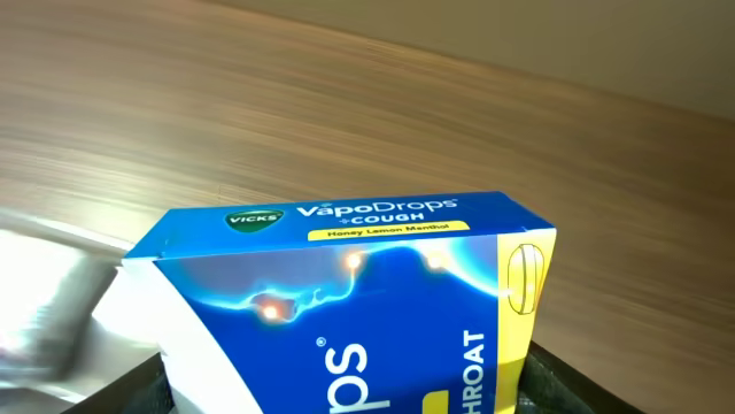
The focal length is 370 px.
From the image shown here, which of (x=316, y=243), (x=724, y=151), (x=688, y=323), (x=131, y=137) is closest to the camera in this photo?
(x=316, y=243)

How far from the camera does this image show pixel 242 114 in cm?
41.6

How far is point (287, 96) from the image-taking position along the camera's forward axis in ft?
1.41

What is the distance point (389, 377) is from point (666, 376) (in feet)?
1.27

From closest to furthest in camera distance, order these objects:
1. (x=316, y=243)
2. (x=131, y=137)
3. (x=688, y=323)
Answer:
1. (x=316, y=243)
2. (x=688, y=323)
3. (x=131, y=137)

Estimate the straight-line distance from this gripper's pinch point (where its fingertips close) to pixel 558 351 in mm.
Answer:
311

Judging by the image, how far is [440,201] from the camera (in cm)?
8.1

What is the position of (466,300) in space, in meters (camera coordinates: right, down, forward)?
(0.019, 0.018, 0.069)

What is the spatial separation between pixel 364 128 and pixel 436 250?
363 mm

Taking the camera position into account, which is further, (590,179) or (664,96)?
(664,96)

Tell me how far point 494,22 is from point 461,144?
0.13 m

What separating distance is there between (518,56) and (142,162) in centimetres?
43.2

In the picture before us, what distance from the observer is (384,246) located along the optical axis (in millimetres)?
65

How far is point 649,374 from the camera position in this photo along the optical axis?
32.8 centimetres

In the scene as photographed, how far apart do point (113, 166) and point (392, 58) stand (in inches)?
13.12

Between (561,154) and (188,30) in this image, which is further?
(188,30)

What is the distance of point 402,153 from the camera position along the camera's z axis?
40.6 centimetres

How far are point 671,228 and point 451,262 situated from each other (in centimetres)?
44.0

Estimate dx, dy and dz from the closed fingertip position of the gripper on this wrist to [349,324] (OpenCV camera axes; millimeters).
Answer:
(-2, -13, -28)

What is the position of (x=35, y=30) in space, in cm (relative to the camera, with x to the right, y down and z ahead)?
(-39.9, -21.2, 44.8)

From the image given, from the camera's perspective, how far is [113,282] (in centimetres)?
33.7

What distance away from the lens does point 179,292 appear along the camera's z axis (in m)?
0.06

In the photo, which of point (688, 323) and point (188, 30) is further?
point (188, 30)

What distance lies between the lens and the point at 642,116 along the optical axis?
0.44m

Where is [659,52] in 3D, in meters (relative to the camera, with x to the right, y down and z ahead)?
(0.305, -0.158, 0.381)

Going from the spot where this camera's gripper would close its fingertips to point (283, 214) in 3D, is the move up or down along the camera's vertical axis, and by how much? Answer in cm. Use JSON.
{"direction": "up", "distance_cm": 3.3}

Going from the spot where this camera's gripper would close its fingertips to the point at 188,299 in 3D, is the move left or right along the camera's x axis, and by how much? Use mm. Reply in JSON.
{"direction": "left", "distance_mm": 30}
